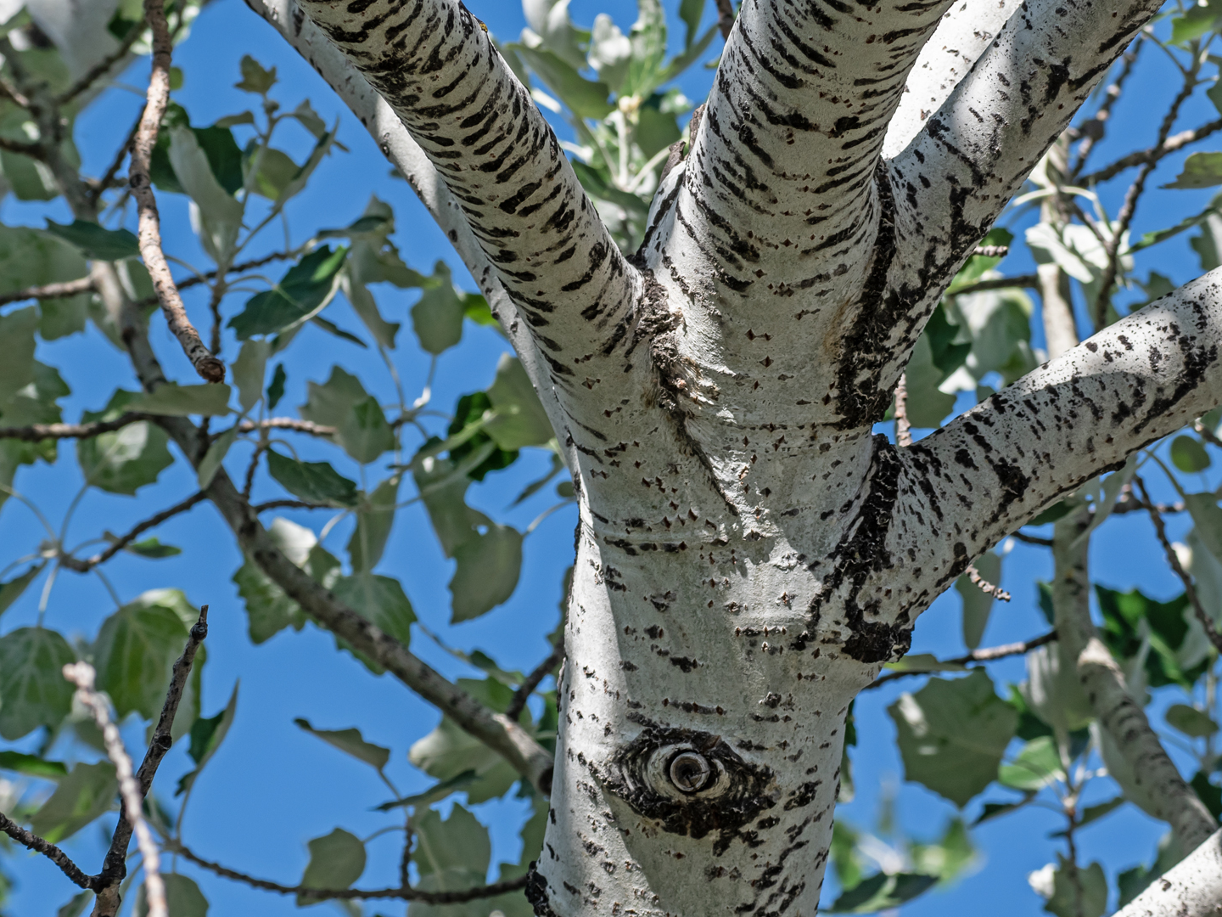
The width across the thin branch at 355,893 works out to 7 millimeters.
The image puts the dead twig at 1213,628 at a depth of 1063 millimeters.
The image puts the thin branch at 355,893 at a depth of 1044 millimeters.
